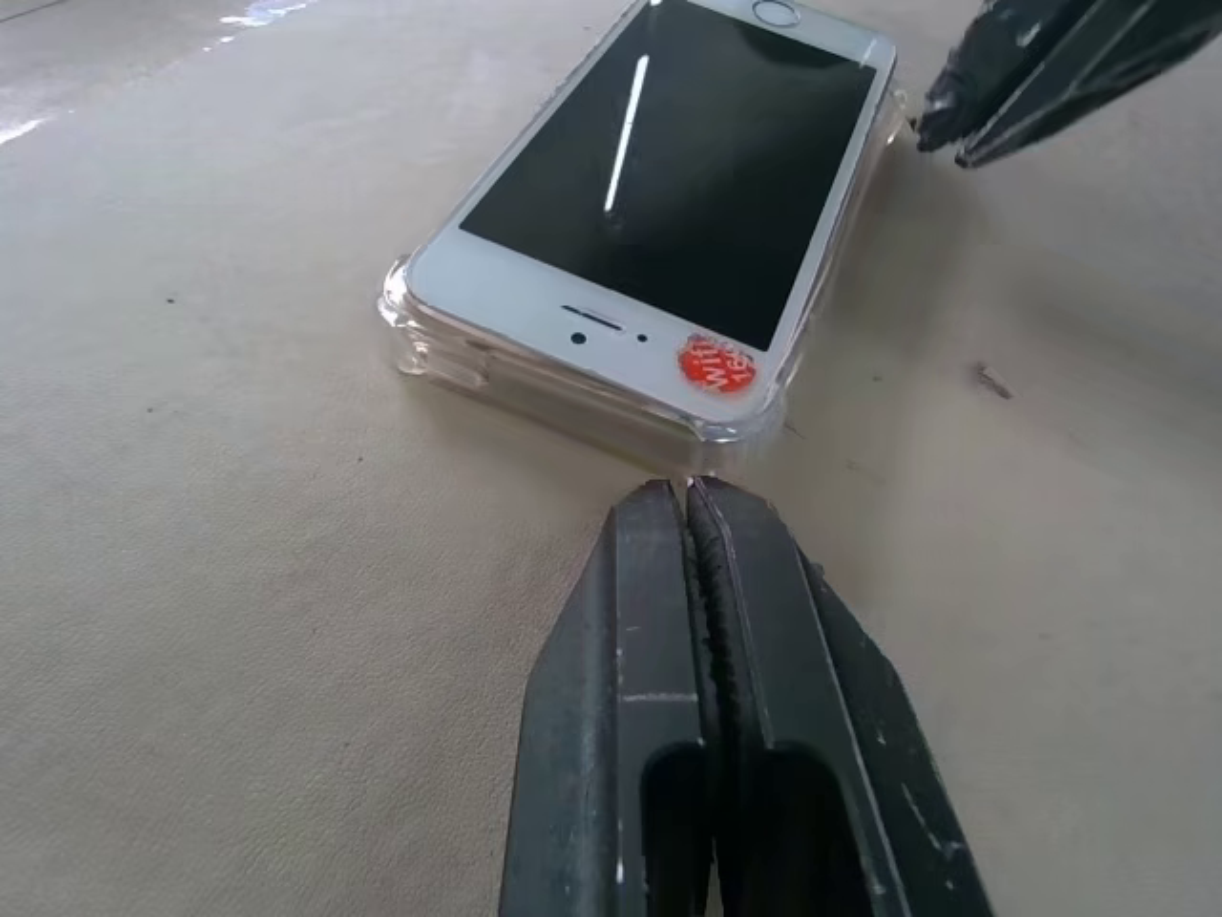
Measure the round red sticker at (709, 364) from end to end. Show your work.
Actual size ~ 1.1 cm
Edges: (680, 351), (749, 383)
Size in pixels = sqrt((749 - 680)**2 + (383 - 351)**2) = 76 px
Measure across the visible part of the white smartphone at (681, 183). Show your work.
Actual size ~ 5.5 cm
Edges: (531, 124), (827, 242)
Size in pixels = sqrt((827 - 531)**2 + (242 - 124)**2) = 319 px
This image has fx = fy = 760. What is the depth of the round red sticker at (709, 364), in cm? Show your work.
Distance = focal length * actual size / size in pixels = 760 * 1.1 / 76 = 11.0 cm
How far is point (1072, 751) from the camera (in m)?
0.093
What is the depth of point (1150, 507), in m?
0.118
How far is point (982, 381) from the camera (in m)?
0.130
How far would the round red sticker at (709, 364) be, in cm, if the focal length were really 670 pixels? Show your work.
Distance = focal length * actual size / size in pixels = 670 * 1.1 / 76 = 9.7 cm
